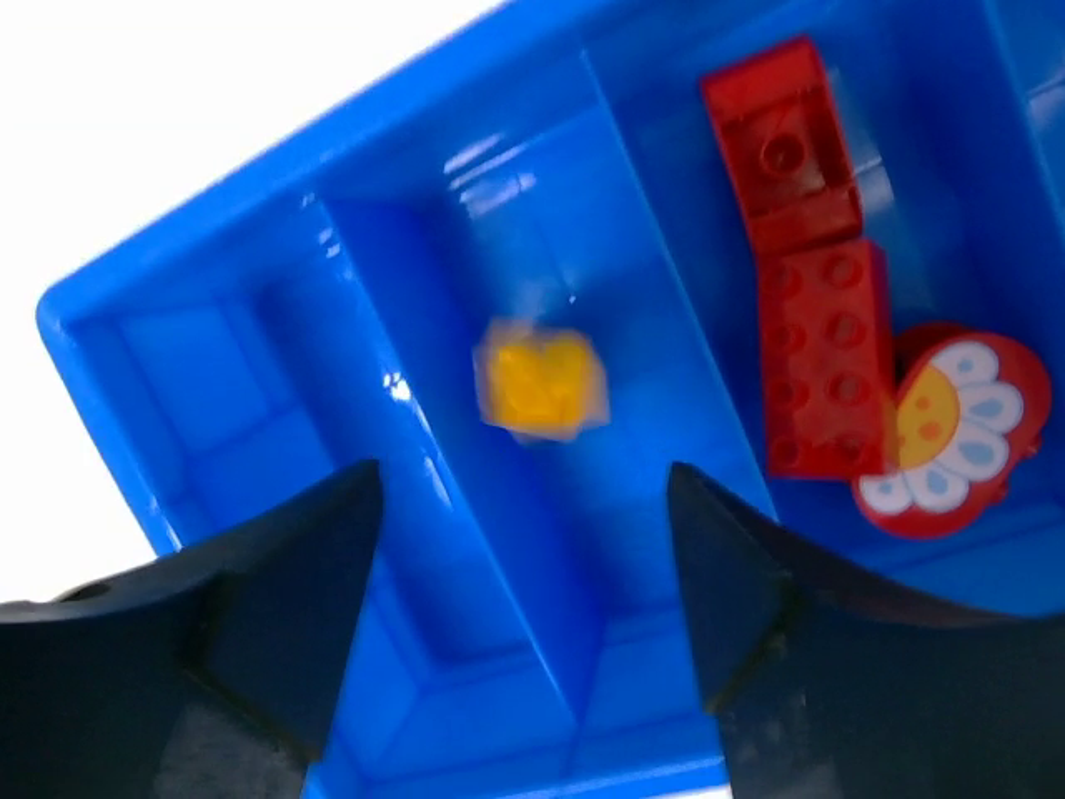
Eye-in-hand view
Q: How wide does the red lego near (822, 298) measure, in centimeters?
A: 4 cm
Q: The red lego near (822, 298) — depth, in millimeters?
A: 180 mm
